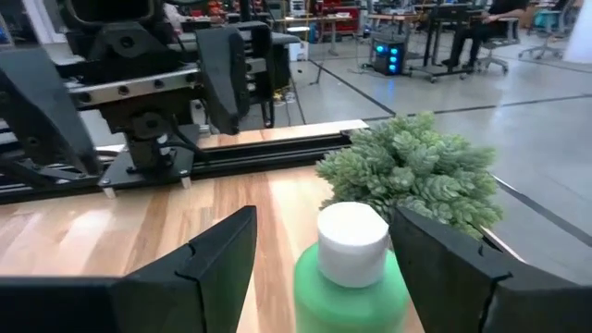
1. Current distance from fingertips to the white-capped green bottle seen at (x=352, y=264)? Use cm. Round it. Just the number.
2
